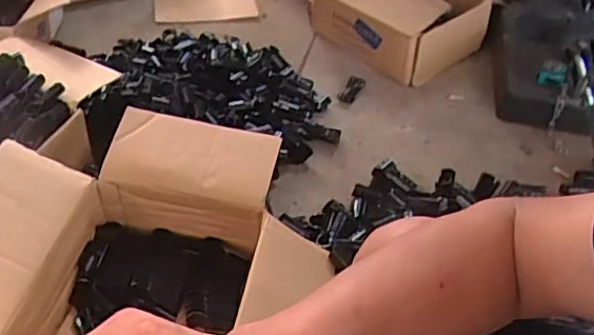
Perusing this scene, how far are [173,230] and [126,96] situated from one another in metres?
0.317

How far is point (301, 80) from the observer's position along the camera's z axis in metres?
1.367

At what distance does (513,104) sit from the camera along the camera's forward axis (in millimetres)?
1399

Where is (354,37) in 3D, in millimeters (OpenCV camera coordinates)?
(136, -309, 1449)

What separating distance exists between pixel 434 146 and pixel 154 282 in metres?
0.659

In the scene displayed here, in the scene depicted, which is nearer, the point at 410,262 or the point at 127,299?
the point at 410,262

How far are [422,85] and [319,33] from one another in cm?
29.4

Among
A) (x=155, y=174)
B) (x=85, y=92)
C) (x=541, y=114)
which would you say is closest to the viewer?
(x=155, y=174)

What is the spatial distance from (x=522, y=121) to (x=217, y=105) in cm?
70.6

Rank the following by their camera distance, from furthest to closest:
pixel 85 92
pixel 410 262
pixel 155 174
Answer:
pixel 85 92 > pixel 155 174 > pixel 410 262

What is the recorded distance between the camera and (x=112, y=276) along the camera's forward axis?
3.023 feet

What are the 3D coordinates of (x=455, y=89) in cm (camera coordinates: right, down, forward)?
(38.4, -19.0, 147.8)

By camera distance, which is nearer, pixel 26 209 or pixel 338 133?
pixel 26 209

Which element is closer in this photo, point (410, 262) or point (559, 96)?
point (410, 262)

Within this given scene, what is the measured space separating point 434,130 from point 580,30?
28.89 inches

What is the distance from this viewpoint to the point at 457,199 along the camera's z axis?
1042mm

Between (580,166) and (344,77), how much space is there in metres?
0.546

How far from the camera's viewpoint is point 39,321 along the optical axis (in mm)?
812

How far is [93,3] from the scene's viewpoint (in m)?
1.630

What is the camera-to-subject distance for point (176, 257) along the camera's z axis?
38.40 inches

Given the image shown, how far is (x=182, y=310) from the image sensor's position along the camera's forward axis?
904 mm

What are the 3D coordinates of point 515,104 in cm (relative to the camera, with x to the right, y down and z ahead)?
(50.2, -14.4, 139.9)

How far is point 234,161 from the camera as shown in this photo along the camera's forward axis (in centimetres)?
95.6
